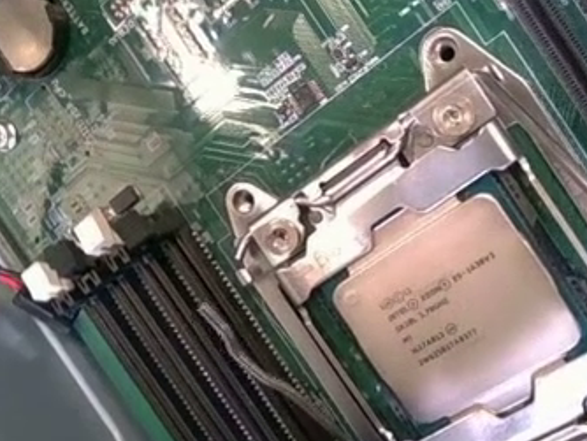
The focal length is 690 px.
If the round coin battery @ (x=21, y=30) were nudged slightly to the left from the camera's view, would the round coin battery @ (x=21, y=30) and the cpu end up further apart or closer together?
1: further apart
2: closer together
1
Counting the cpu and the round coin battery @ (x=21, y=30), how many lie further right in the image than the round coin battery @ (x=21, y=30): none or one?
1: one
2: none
1
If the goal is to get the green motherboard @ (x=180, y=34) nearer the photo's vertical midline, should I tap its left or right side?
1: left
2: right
1
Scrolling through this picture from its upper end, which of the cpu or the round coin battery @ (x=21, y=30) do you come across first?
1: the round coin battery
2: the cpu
1
